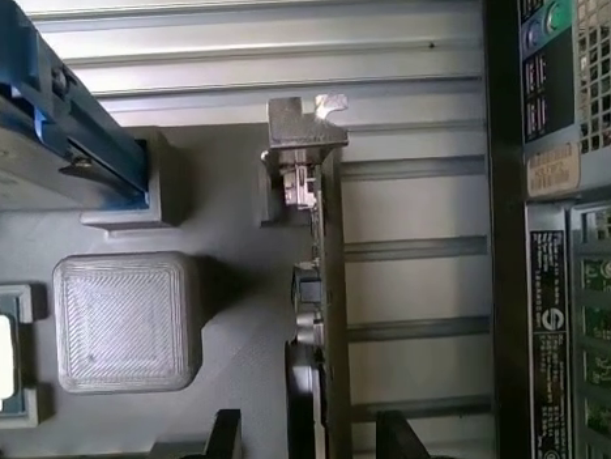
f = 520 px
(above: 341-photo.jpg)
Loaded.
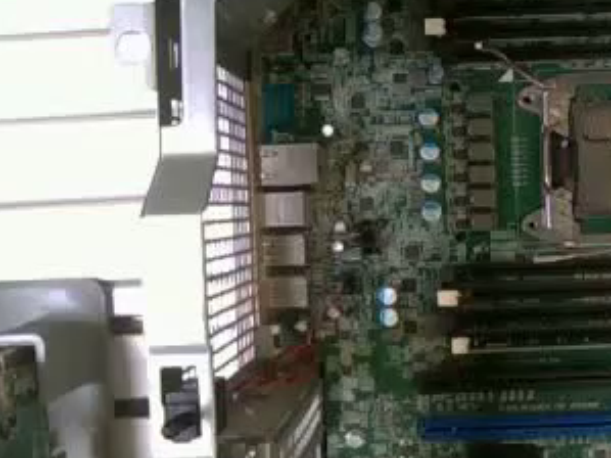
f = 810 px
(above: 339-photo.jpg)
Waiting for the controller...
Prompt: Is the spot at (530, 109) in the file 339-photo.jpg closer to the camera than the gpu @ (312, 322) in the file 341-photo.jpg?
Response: no

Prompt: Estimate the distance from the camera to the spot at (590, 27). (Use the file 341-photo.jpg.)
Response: 0.196 m

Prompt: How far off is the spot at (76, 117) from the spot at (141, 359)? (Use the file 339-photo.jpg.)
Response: 0.118 m

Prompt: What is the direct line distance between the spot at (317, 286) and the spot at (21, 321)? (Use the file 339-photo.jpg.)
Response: 0.146 m

